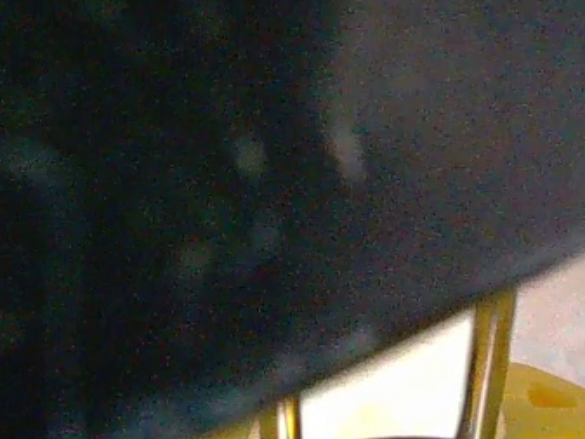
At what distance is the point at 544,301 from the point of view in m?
0.168

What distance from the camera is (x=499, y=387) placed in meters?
0.073

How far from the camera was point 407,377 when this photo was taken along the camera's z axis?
148mm

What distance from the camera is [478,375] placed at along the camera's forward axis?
75 millimetres

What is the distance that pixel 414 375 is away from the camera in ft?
0.490

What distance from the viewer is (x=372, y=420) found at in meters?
0.146

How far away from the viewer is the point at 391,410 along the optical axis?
0.487ft
